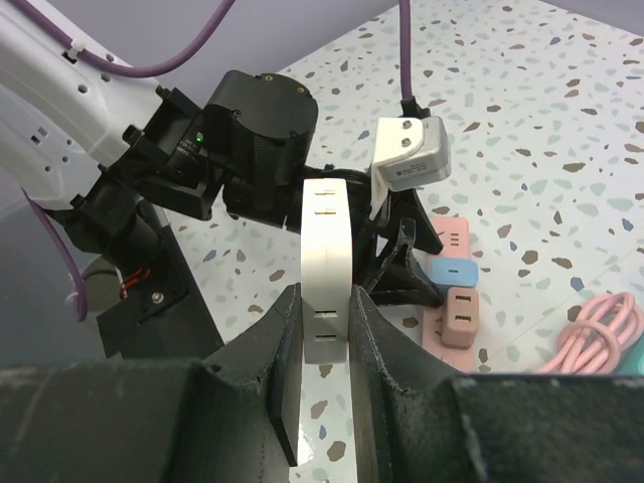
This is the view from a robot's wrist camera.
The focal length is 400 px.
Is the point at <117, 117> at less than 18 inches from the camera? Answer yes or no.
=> Yes
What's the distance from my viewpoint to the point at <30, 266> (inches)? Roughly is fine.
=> 23
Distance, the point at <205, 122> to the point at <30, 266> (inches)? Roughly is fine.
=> 20
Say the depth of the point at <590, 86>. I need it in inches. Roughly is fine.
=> 21
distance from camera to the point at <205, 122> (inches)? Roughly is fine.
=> 10
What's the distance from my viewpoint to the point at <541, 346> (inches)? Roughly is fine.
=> 14
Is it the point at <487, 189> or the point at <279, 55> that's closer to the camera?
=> point at <487, 189>
